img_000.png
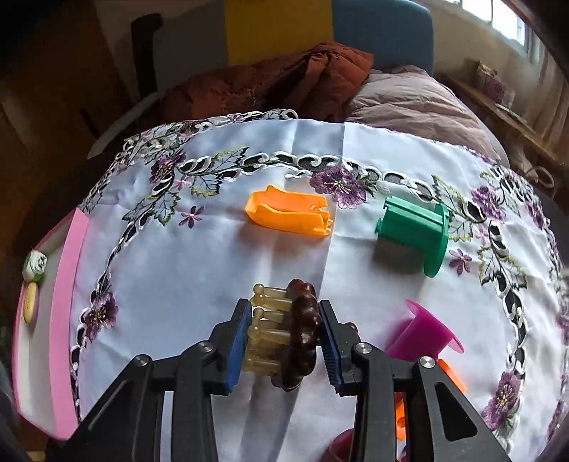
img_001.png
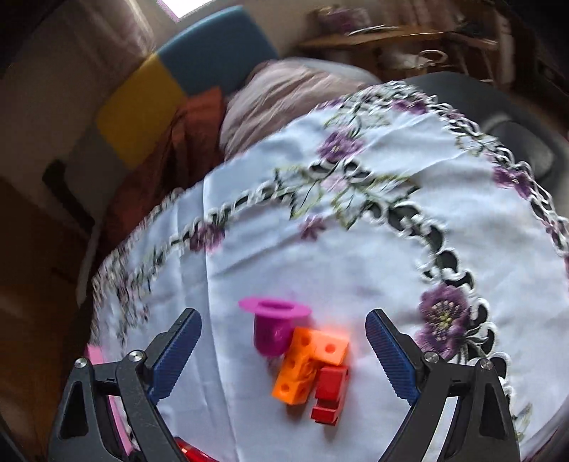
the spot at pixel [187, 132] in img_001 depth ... 47.7 cm.
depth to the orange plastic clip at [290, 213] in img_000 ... 16.7 cm.
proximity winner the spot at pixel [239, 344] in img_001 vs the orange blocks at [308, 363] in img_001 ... The orange blocks at [308, 363] in img_001.
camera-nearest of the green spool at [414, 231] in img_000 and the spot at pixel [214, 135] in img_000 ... The green spool at [414, 231] in img_000.
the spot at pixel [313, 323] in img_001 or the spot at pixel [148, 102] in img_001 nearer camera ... The spot at pixel [313, 323] in img_001.
